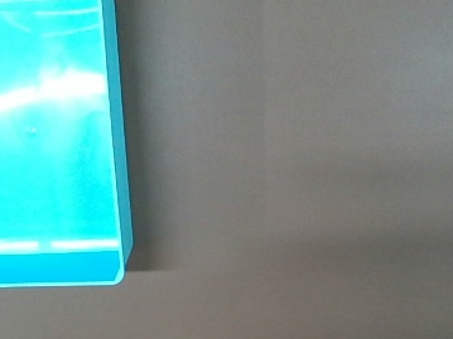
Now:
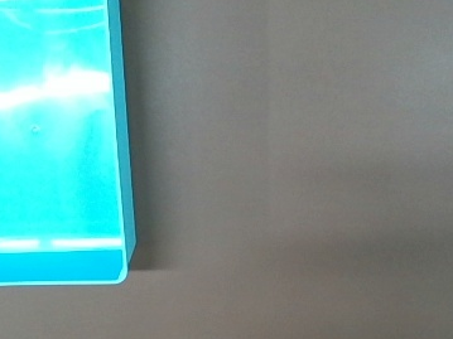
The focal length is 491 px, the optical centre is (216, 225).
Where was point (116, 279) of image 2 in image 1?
[113, 280]
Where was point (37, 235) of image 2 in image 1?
[35, 236]
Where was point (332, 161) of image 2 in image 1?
[328, 161]
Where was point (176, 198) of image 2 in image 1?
[172, 199]
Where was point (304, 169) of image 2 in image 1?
[301, 169]
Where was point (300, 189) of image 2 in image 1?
[297, 189]
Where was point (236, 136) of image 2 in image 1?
[232, 137]
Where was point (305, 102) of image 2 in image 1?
[301, 102]
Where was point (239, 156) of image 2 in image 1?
[235, 157]
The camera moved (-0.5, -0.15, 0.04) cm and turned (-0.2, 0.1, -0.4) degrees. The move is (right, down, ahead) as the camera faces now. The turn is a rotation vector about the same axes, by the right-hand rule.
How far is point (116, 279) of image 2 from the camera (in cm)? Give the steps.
Match in image 1: (113, 280)
Lens distortion: small
Without the rotation = (113, 280) rotated by (0.2, -0.1, 0.4) degrees = (112, 278)
Disparity in x = 112 − 116 = -4 px, too small to triangulate
Depth ≈ 51.8 cm
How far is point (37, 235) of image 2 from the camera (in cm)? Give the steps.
Match in image 1: (35, 236)
Lens distortion: small
Without the rotation = (35, 236) rotated by (0.2, -0.1, 0.4) degrees = (34, 233)
Disparity in x = 34 − 37 = -3 px, too small to triangulate
Depth ≈ 60.9 cm
